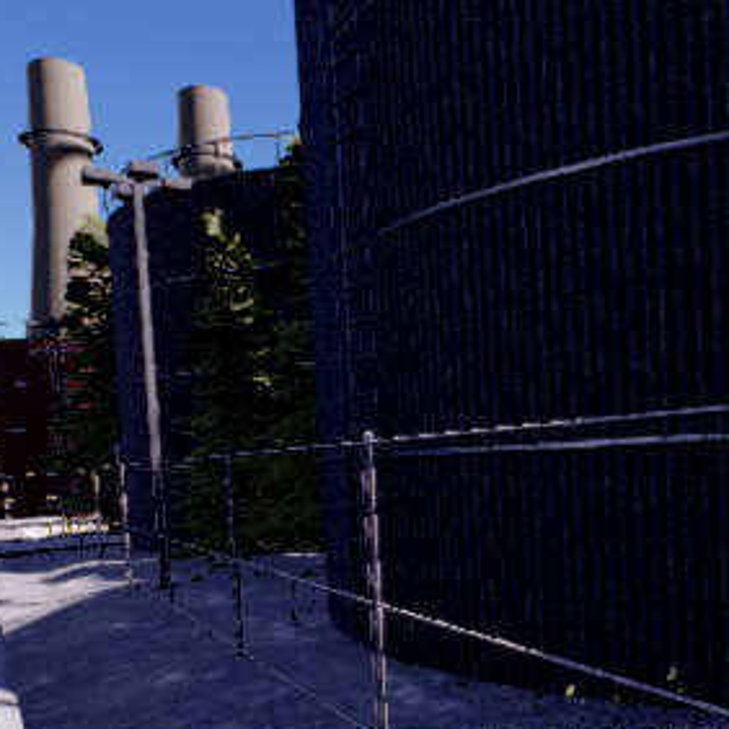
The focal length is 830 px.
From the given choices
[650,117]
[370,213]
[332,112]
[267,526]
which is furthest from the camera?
[267,526]

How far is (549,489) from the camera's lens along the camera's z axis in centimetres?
942

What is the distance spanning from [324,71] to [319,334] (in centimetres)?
414

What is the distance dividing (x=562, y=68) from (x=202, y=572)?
17.7 m

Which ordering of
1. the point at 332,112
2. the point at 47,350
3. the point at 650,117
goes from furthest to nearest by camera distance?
the point at 47,350 > the point at 332,112 > the point at 650,117

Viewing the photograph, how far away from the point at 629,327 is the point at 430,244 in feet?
10.3

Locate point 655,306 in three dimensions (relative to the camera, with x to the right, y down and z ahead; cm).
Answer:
(319, -60, 881)

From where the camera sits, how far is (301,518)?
21.4 meters

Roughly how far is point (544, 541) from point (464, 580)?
141 centimetres

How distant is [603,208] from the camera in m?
9.28

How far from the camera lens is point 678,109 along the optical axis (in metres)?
8.88

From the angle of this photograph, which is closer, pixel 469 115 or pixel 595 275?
pixel 595 275

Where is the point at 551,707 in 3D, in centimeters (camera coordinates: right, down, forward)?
(213, 388, 868)

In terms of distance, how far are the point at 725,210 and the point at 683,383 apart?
182cm

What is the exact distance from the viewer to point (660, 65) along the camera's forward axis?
9.02 metres

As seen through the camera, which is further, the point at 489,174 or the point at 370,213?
the point at 370,213

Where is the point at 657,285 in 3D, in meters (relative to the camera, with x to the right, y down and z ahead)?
(3.21, -0.82, 8.81)

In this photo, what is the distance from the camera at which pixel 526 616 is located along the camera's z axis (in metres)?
9.55

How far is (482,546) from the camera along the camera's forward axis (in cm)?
1012

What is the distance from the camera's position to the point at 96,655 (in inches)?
556

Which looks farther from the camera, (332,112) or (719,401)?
(332,112)

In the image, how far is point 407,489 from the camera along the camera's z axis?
11.4 metres

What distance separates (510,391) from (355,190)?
4.40m
